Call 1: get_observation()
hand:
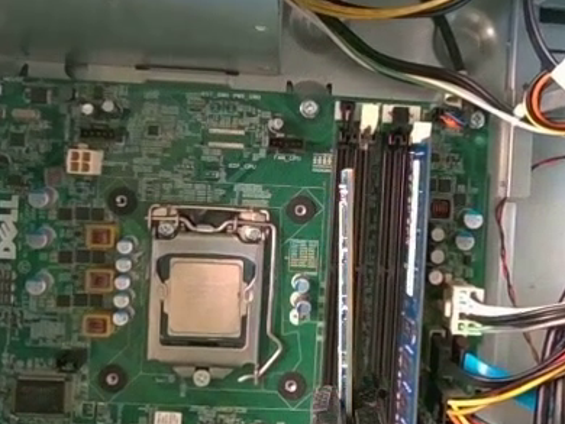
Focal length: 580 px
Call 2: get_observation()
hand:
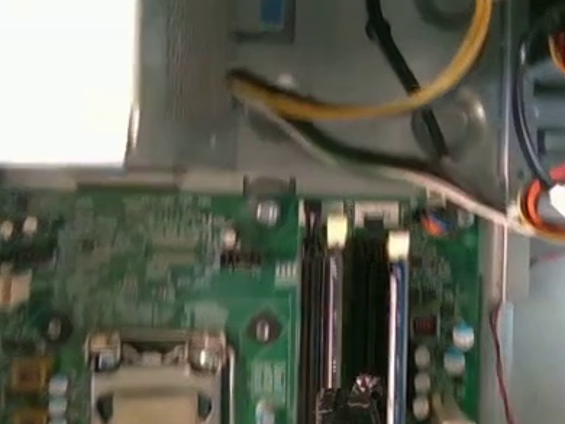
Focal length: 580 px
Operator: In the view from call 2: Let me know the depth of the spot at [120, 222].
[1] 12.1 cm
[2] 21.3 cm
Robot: [2]
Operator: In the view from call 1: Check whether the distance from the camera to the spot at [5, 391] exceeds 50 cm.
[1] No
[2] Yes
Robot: [1]
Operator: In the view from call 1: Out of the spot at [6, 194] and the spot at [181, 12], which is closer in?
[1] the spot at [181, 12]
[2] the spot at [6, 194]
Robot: [1]
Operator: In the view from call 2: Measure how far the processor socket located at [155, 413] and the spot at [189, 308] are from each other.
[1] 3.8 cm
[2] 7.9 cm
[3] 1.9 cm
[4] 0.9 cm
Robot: [1]
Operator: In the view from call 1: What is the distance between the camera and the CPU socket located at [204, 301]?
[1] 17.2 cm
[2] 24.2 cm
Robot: [2]
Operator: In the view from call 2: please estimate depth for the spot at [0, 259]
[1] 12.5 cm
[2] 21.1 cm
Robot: [2]
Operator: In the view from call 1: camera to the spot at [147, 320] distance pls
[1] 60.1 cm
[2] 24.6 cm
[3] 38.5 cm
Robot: [2]
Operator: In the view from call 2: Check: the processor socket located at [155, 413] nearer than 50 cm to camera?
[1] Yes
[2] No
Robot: [1]
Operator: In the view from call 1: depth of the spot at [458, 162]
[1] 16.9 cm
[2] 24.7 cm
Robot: [2]
